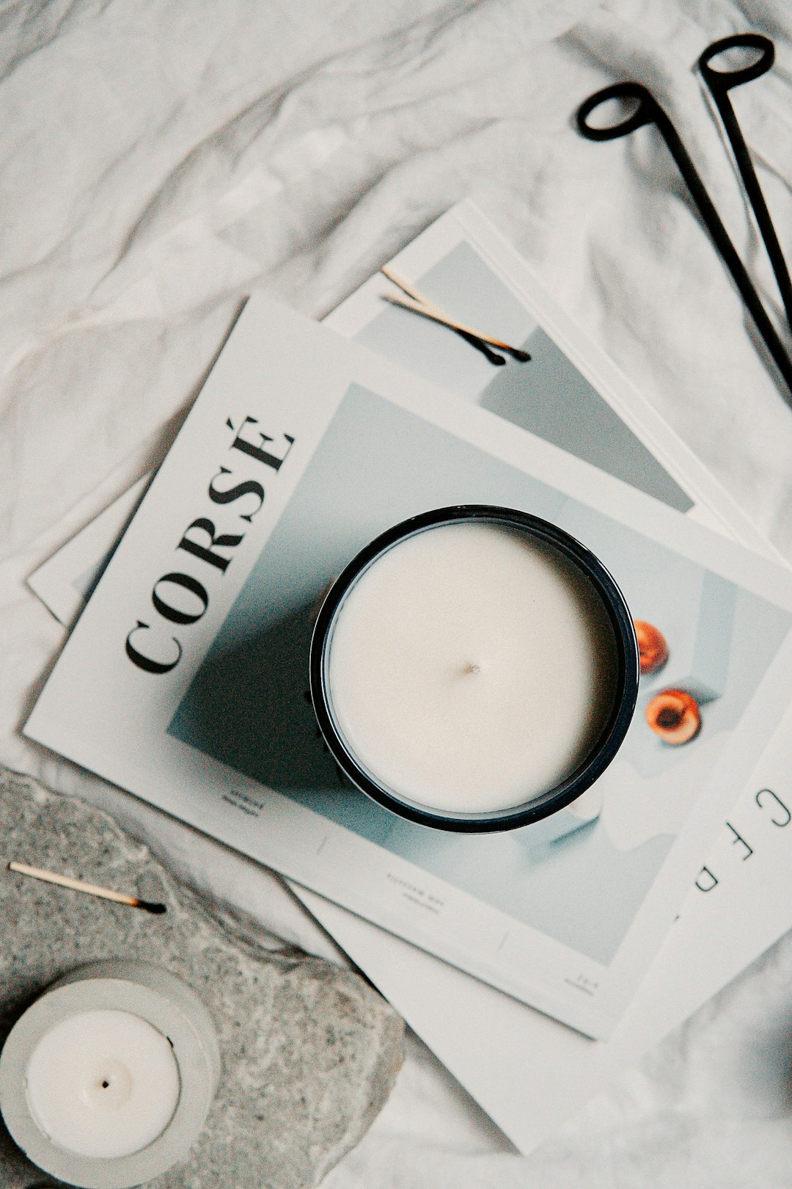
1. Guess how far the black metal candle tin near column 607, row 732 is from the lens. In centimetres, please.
Its depth is about 30.9 centimetres.
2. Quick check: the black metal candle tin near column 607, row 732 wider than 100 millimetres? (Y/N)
N
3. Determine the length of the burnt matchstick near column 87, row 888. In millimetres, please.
My estimate is 50 millimetres.
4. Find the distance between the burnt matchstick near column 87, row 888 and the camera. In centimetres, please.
It's about 38.7 centimetres away.
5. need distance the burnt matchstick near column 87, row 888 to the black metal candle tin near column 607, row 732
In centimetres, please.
17.5 centimetres or so.
